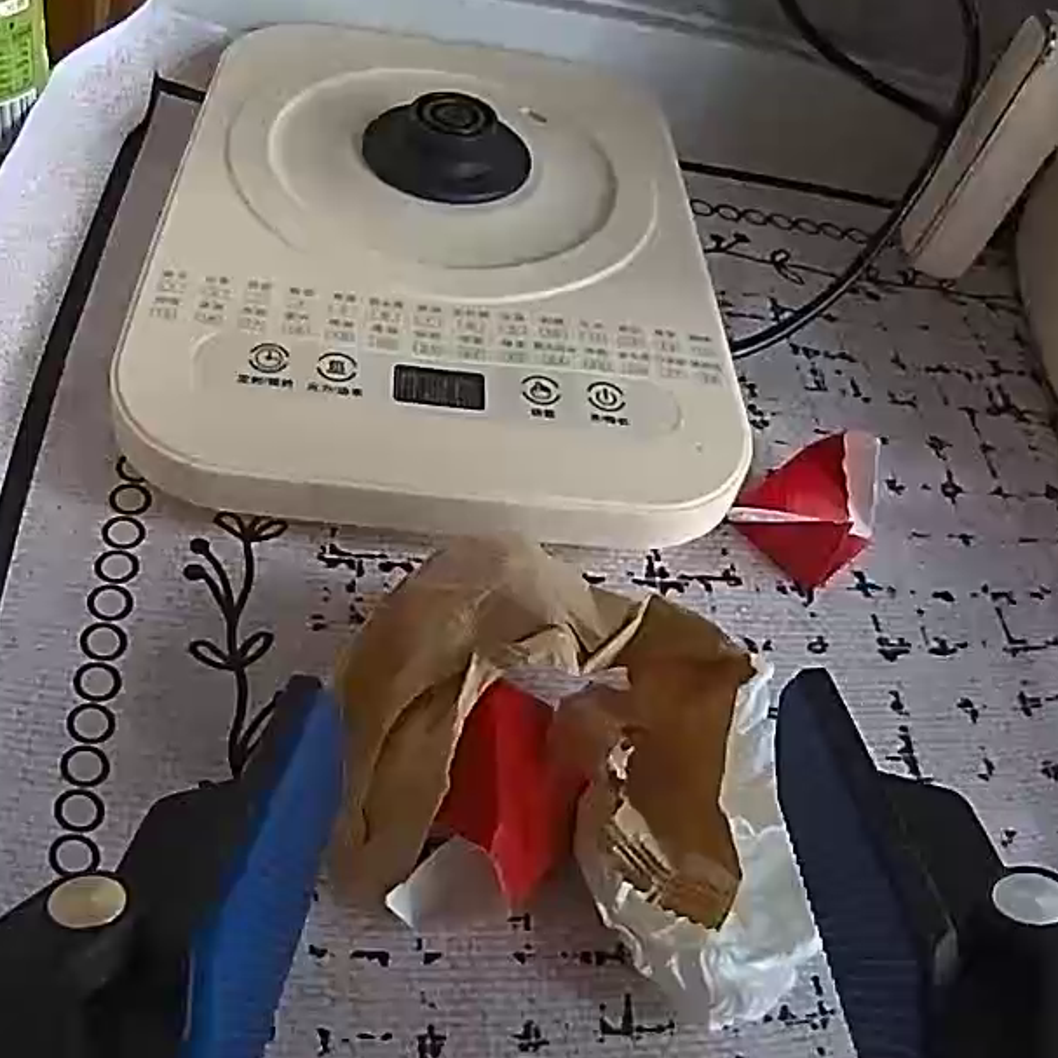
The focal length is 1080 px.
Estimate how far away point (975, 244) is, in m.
0.37
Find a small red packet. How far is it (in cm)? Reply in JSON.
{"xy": [811, 511], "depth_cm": 30.4}
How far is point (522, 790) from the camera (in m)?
0.21
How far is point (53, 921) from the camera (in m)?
0.07
